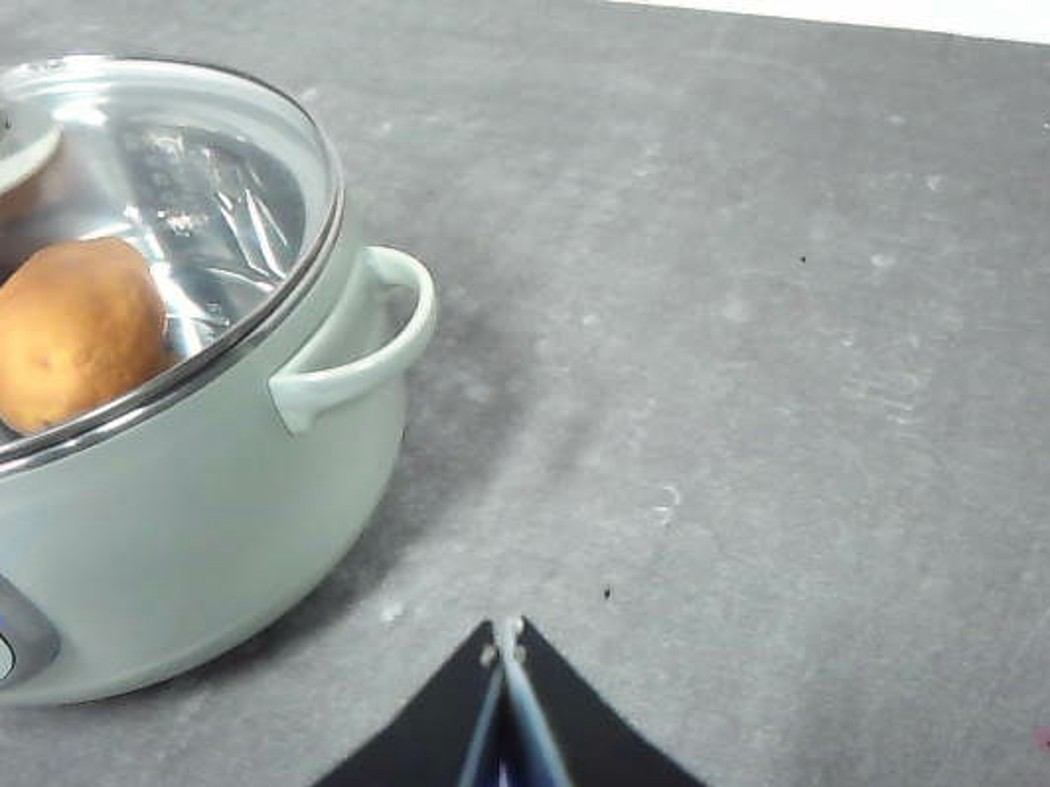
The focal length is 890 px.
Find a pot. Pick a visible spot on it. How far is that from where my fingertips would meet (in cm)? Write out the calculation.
Where the fingertips would meet: pixel (504, 642), depth ≈ 13.4 cm
Pot: pixel (117, 513), depth ≈ 25.9 cm
Forward = object depth − fingertip depth = 25.9 − 13.4 = 12.5 cm
Right of the fingertips ≈ -11.2 cm
Down from the fingertips ≈ -1.3 cm
Straight-line distance = √(forward² + right² + down²) = √(12.5² + (-11.2)² + (-1.3)²) = 16.8 cm
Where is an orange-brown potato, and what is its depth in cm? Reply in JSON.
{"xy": [72, 332], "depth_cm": 32.5}
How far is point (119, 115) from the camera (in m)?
0.370
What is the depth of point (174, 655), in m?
0.307
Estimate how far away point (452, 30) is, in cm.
69.0
